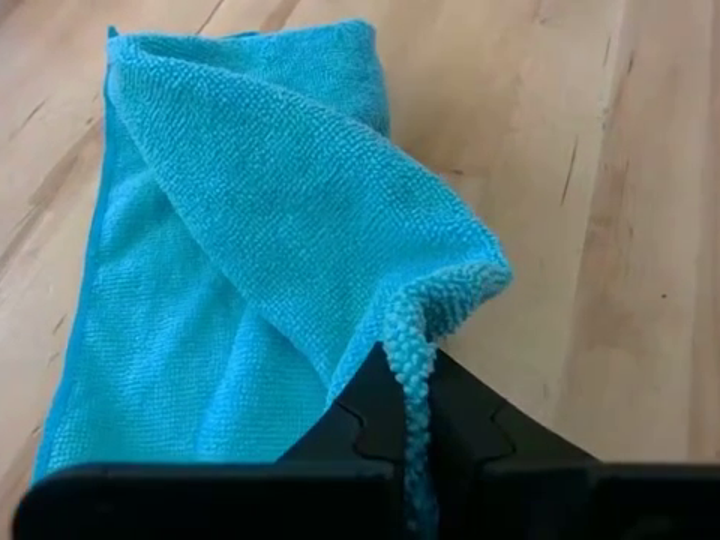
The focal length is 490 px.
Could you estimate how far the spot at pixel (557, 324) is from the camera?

From where the picture was taken, the spot at pixel (557, 324) is about 0.186 m away.

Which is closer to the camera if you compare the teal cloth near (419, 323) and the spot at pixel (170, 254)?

Measured from the camera, the closer of the teal cloth near (419, 323) and the spot at pixel (170, 254) is the teal cloth near (419, 323).

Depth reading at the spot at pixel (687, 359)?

Seen from the camera, the spot at pixel (687, 359) lies at a depth of 0.178 m.

